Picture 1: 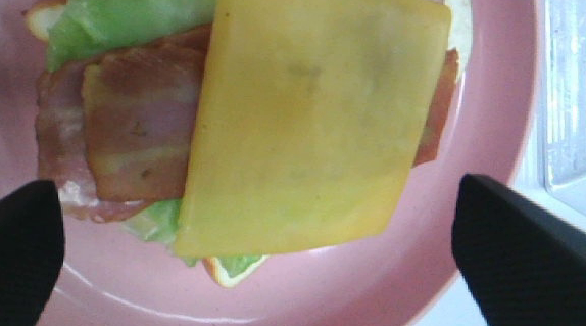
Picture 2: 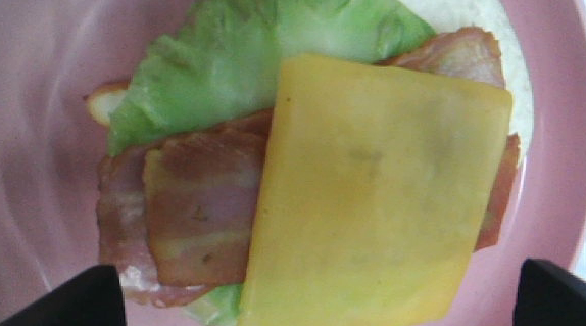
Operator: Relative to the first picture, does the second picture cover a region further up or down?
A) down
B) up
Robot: B)
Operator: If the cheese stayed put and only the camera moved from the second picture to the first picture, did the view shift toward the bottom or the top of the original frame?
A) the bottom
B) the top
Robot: A)
